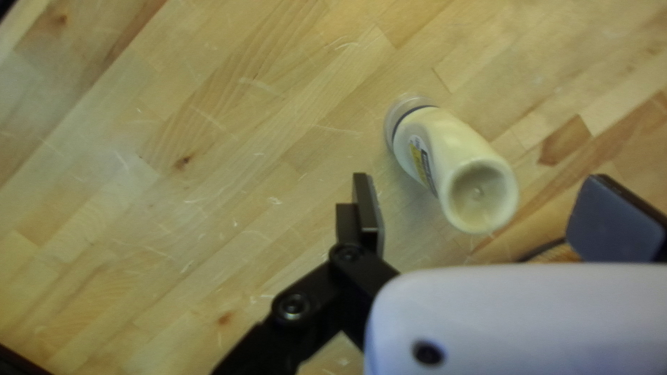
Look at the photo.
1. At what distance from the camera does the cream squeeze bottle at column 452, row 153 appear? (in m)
It's 0.182 m away.
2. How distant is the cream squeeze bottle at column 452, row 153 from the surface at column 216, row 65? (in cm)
About 19.6 cm, straight-line.
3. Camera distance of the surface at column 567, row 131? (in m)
Its depth is about 0.311 m.
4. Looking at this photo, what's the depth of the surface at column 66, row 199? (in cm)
About 32.3 cm from the camera.
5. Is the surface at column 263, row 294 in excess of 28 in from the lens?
Nope
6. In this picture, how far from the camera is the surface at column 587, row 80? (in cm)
Around 29.6 cm.
